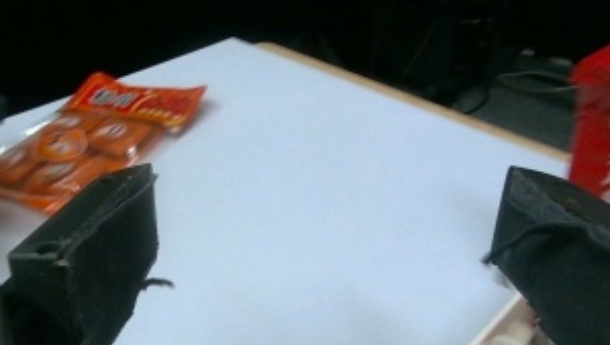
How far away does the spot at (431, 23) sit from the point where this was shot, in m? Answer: It's about 1.567 m away.
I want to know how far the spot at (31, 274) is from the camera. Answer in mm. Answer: Approximately 61 mm.
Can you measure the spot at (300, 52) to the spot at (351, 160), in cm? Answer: I get 137.2 cm.
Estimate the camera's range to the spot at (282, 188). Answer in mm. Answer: Close to 428 mm.
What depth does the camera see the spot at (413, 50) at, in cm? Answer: About 164.6 cm.
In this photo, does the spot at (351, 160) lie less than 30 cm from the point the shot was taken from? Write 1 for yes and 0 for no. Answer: 0
